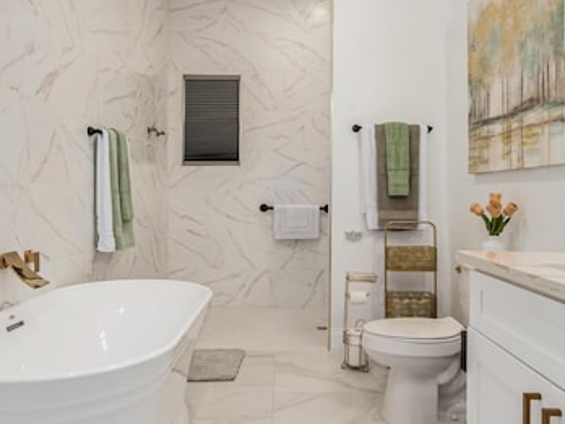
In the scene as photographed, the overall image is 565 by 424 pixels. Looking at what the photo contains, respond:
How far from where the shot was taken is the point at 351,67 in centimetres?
315

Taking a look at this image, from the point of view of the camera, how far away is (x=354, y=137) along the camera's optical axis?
3.16m

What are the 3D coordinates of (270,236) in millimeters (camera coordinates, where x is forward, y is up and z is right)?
(4386, -222, -109)

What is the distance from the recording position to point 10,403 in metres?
1.21

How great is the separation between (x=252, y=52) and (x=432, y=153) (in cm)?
205

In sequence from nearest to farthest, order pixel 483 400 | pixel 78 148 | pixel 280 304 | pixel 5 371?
1. pixel 483 400
2. pixel 5 371
3. pixel 78 148
4. pixel 280 304

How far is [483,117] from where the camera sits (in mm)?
2586

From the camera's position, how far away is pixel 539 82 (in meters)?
2.04

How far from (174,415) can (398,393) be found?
994 millimetres

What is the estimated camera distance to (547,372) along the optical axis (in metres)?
0.99

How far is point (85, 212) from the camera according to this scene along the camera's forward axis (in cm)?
262

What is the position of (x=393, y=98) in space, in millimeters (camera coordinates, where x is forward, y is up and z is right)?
(3158, 730, 717)

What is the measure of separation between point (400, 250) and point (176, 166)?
2.29 meters

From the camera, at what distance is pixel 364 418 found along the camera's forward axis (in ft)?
7.45

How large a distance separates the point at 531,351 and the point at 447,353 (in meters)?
1.11

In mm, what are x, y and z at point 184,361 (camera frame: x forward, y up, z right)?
(2025, -627, -412)

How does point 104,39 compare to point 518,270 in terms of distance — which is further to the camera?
point 104,39

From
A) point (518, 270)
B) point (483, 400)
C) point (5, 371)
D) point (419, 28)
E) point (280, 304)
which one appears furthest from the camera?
point (280, 304)

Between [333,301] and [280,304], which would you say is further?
[280,304]

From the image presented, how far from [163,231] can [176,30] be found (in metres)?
1.81

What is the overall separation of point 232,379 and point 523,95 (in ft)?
6.79

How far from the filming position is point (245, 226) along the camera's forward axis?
4.39 m

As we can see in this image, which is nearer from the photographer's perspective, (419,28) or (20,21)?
(20,21)
